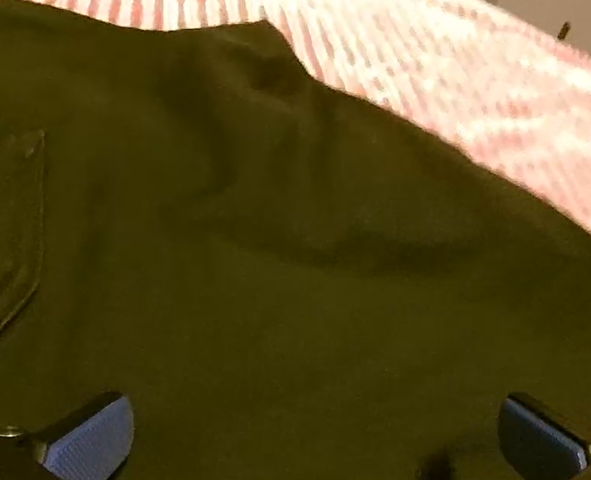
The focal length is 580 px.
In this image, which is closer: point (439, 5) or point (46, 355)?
point (46, 355)
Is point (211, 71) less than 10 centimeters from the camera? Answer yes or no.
no
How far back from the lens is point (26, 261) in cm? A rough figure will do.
19
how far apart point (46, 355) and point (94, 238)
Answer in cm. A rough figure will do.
5
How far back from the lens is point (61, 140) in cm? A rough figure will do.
23
